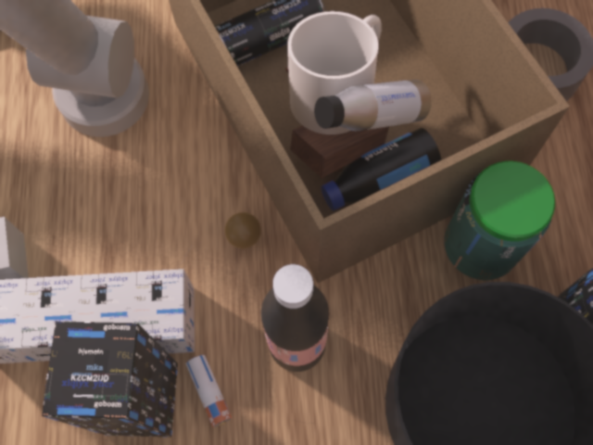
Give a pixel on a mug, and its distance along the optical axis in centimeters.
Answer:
[330,56], 79.1 centimeters

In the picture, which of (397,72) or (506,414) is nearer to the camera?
(506,414)

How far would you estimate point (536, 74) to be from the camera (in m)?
0.68

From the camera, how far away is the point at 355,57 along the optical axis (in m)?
0.78

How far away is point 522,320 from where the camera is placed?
0.75 meters

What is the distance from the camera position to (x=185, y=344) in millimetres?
728

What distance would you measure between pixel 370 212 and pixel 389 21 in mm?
347

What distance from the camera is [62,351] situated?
576mm

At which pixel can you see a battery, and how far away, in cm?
(208,390), 73.3 cm

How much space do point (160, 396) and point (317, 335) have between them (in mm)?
166

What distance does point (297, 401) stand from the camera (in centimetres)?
74.8

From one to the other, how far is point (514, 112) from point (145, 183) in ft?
1.35

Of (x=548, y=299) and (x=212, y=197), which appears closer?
(x=548, y=299)

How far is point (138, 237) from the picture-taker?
0.81 m

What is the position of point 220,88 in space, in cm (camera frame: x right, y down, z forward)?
(-8.3, -14.6, 79.9)

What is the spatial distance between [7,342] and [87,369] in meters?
0.17

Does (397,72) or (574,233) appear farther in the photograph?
(397,72)

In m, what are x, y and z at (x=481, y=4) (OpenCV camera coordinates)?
(0.182, -0.214, 0.718)

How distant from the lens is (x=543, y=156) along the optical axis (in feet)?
2.76
